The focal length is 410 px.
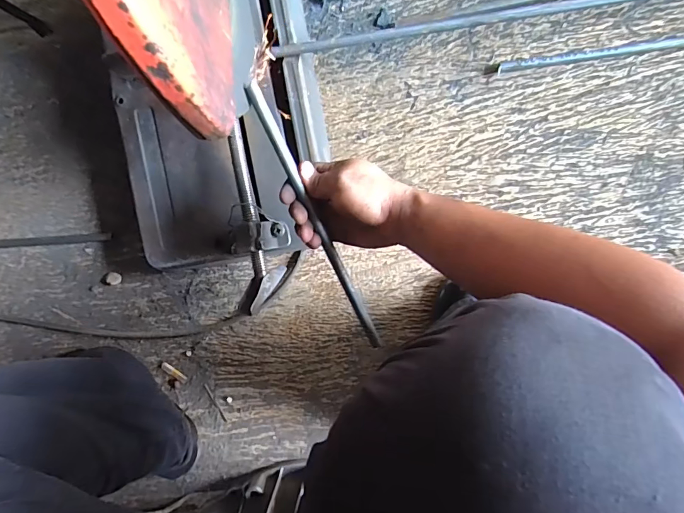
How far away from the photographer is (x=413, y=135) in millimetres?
560

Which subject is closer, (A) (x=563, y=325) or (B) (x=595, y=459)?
(B) (x=595, y=459)

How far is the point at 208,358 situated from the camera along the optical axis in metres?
0.602

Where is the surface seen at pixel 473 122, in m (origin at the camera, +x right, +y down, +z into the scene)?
(0.179, -0.182, 0.553)

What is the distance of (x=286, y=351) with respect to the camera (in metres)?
0.593

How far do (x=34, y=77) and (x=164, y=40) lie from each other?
56.7cm

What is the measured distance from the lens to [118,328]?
612 millimetres

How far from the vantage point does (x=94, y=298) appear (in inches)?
24.07

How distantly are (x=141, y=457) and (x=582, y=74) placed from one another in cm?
72.7

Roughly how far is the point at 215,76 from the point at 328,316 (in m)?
0.403

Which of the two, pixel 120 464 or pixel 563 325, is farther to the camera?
pixel 120 464

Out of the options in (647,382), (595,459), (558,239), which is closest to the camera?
(595,459)

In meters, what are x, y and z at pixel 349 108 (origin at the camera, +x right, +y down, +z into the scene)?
(0.011, -0.205, 0.565)

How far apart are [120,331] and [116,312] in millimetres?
30

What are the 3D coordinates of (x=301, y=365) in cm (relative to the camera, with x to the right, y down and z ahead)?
(-5.9, 15.8, 59.0)

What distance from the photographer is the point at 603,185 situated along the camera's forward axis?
54.1cm

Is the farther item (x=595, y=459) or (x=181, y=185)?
(x=181, y=185)

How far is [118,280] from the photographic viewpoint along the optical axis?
0.601m

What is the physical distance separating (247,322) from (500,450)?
1.633 feet

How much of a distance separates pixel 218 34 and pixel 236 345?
1.476 ft

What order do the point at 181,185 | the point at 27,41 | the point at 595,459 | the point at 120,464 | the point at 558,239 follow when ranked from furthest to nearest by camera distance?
the point at 27,41 → the point at 181,185 → the point at 120,464 → the point at 558,239 → the point at 595,459

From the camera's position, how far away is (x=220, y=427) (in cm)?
60.7

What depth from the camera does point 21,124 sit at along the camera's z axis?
1.982 feet
